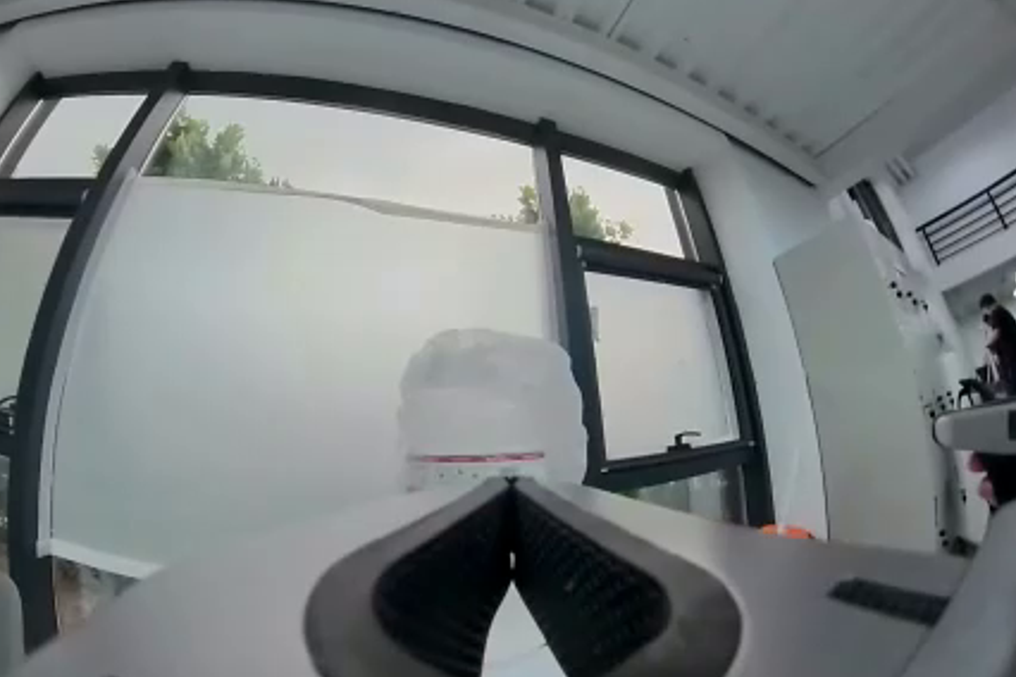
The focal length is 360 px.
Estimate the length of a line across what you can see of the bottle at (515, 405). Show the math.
True size ≈ 25.1 cm
Edges: (400, 411), (581, 403)
Apparent size = √((581 − 400)² + (411 − 403)²) = 181 px
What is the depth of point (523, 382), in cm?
44.6
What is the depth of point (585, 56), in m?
1.31
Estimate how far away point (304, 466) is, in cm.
83.5
